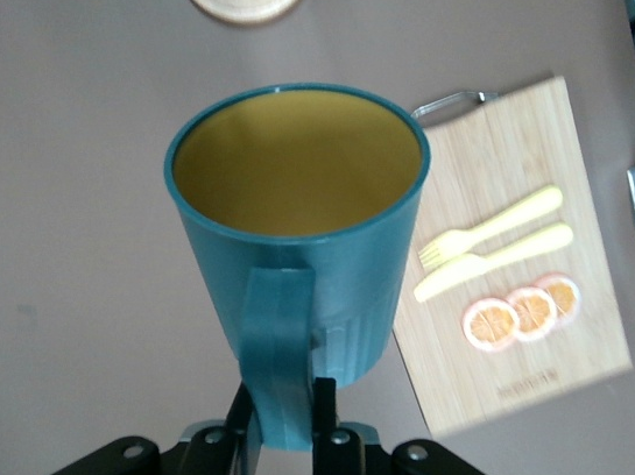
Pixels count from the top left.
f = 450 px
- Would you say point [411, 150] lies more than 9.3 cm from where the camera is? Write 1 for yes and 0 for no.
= 1
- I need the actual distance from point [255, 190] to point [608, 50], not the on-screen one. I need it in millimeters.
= 436
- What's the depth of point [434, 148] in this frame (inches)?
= 17.7
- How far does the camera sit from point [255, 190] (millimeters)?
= 219
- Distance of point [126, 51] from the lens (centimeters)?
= 43.4
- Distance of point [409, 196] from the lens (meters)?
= 0.133
